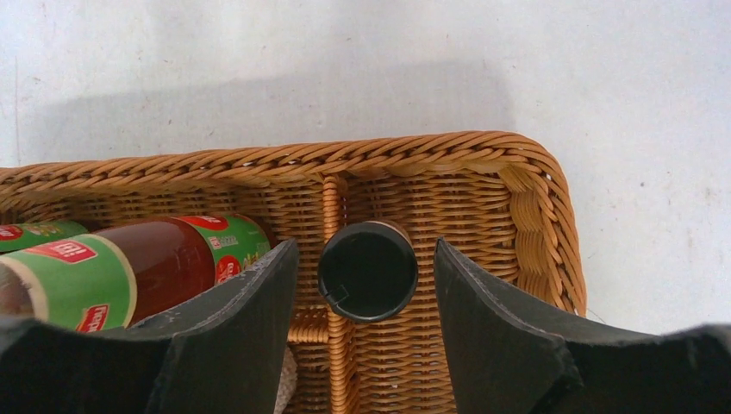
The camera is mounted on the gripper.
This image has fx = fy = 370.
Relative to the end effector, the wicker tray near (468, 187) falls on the right.
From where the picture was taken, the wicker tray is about 243 millimeters away.
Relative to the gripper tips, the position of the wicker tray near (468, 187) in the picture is higher.
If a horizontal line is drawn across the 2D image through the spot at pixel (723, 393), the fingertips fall above it.
